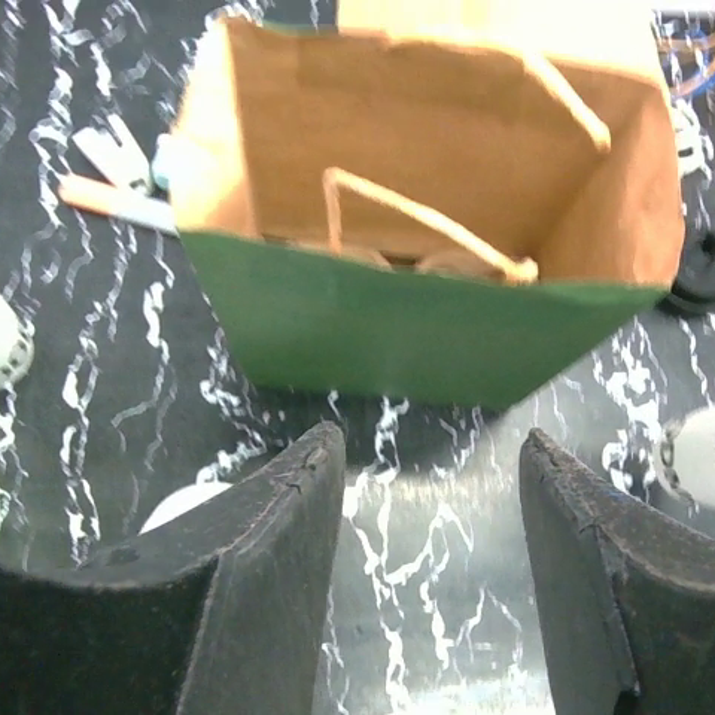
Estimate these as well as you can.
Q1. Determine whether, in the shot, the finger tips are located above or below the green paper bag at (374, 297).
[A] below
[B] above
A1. [A] below

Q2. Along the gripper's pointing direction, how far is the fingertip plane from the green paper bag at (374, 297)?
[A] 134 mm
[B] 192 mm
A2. [A] 134 mm

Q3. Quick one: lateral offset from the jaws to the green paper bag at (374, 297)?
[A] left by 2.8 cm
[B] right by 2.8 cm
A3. [A] left by 2.8 cm

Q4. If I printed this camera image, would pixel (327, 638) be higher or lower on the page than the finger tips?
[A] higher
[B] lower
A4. [B] lower

